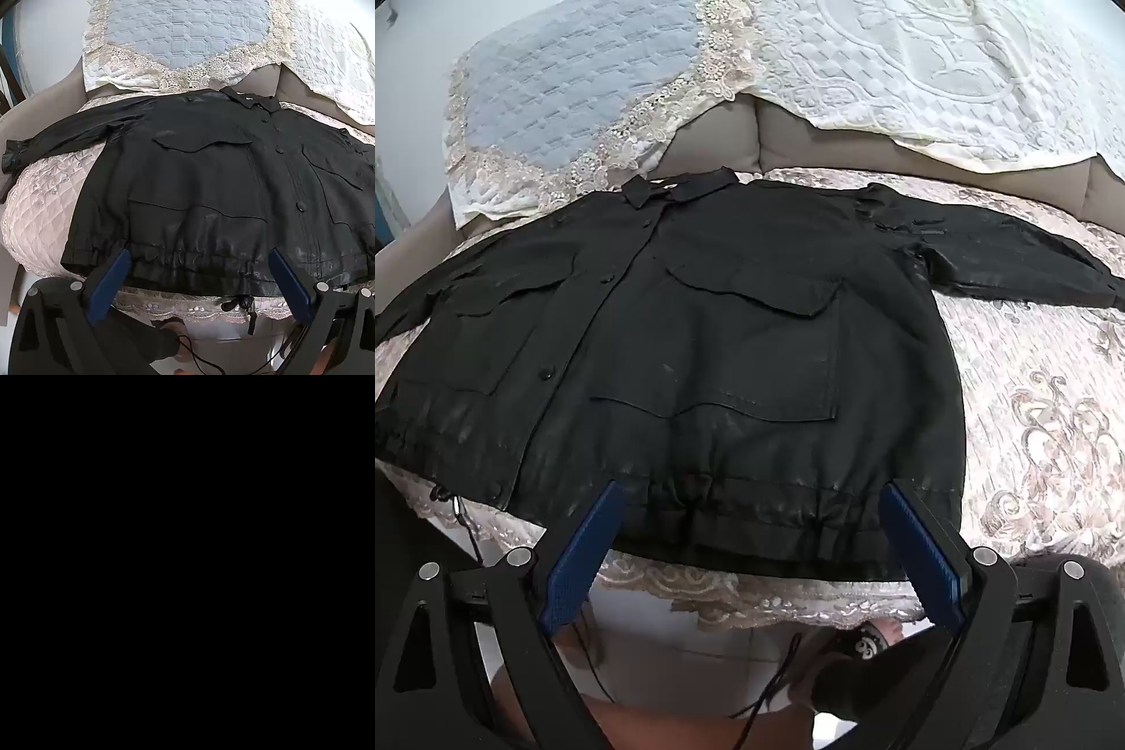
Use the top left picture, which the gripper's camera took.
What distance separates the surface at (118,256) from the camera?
Around 91 mm
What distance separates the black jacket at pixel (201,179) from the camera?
Around 223 mm
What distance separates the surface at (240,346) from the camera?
Around 395 mm
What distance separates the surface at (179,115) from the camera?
Around 358 mm
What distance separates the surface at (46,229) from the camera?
Around 187 mm
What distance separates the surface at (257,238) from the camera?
Around 176 mm
